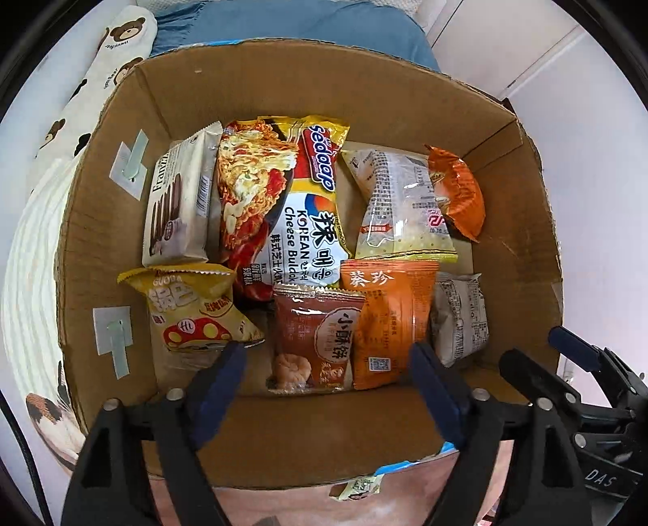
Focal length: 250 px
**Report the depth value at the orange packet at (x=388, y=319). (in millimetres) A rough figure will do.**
178 millimetres

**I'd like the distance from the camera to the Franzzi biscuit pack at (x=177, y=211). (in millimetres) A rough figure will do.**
143 millimetres

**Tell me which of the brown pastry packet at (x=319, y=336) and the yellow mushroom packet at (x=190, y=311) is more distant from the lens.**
the brown pastry packet

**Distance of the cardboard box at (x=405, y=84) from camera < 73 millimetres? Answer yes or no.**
no

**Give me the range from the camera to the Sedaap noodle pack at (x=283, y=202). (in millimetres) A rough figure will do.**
166 millimetres

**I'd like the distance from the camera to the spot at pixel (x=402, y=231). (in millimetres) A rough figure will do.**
184 millimetres

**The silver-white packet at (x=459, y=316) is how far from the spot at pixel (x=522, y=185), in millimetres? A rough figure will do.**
138 millimetres

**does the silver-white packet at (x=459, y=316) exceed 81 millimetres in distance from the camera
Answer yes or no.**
yes

